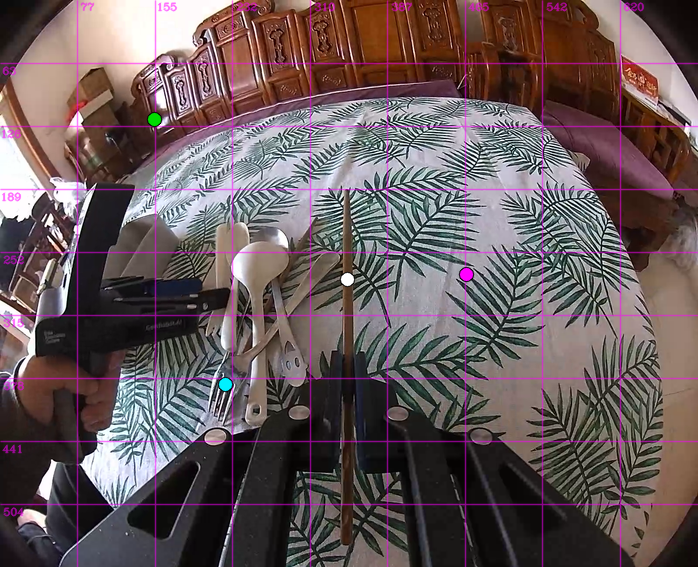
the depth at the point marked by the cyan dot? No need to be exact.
18 cm.

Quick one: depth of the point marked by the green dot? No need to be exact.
118 cm.

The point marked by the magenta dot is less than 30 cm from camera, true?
Yes.

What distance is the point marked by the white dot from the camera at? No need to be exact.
15 cm.

